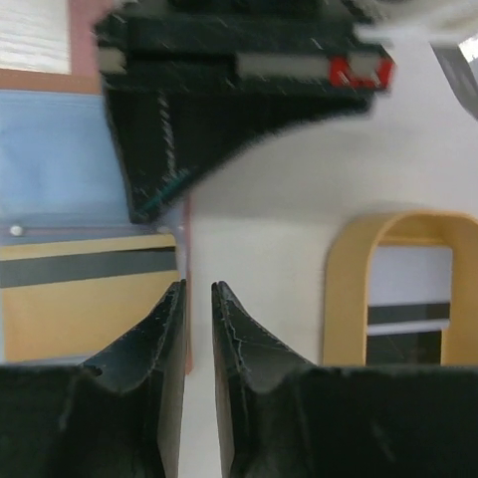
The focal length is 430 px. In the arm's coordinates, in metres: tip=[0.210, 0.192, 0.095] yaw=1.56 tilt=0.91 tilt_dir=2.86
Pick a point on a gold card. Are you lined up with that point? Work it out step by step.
Gold card: pixel (72, 314)
Going straight down, the gripper lands at: (150, 270)
Gap right in the picture ≈ -0.039 m
Gap up in the picture ≈ -0.020 m
Picture right, in the arm's axes = (cos(yaw), sin(yaw)) = (cos(1.56), sin(1.56)) = (0.011, 1.000)
Picture up, in the arm's axes = (-sin(yaw), cos(yaw)) = (-1.000, 0.011)
Move = gap right × picture right + gap up × picture up = -0.039 × (0.011, 1.000) + (-0.020) × (-1.000, 0.011) = (0.020, -0.039) m
Target = tip + move = (0.210, 0.192) + (0.020, -0.039) = (0.230, 0.153) m
Length of the move = √(0.020² + (-0.039)²) = 0.044 m
Lined up (within 0.02 m)? 0.044 ≥ 0.02, so no
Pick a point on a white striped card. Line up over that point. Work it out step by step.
White striped card: pixel (409, 274)
Going straight down, the gripper lands at: (150, 270)
Gap right in the picture ≈ 0.165 m
Gap up in the picture ≈ -0.006 m
Picture right, in the arm's axes = (cos(yaw), sin(yaw)) = (cos(1.56), sin(1.56)) = (0.011, 1.000)
Picture up, in the arm's axes = (-sin(yaw), cos(yaw)) = (-1.000, 0.011)
Move = gap right × picture right + gap up × picture up = 0.165 × (0.011, 1.000) + (-0.006) × (-1.000, 0.011) = (0.008, 0.165) m
Target = tip + move = (0.210, 0.192) + (0.008, 0.165) = (0.218, 0.357) m
Length of the move = √(0.008² + 0.165²) = 0.165 m
Lined up to begin with (within 0.02 m)? 0.165 ≥ 0.02, so no
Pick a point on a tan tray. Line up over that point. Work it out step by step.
Tan tray: pixel (339, 300)
Going straight down, the gripper lands at: (150, 270)
Gap right in the picture ≈ 0.109 m
Gap up in the picture ≈ -0.020 m
Picture right, in the arm's axes = (cos(yaw), sin(yaw)) = (cos(1.56), sin(1.56)) = (0.011, 1.000)
Picture up, in the arm's axes = (-sin(yaw), cos(yaw)) = (-1.000, 0.011)
Move = gap right × picture right + gap up × picture up = 0.109 × (0.011, 1.000) + (-0.020) × (-1.000, 0.011) = (0.021, 0.109) m
Target = tip + move = (0.210, 0.192) + (0.021, 0.109) = (0.231, 0.301) m
Length of the move = √(0.021² + 0.109²) = 0.111 m
Lined up to begin with (within 0.02 m)? 0.111 ≥ 0.02, so no
